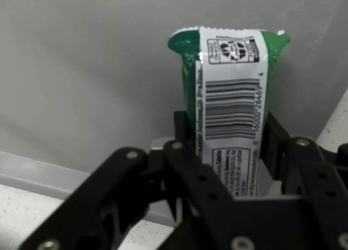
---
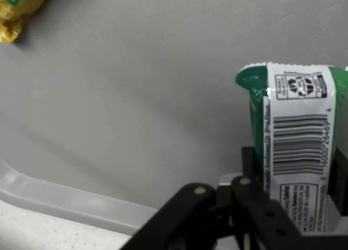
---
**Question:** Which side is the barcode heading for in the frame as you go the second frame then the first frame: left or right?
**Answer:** Left

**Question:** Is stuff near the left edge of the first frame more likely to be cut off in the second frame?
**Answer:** No

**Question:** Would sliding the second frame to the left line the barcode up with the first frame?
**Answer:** Yes

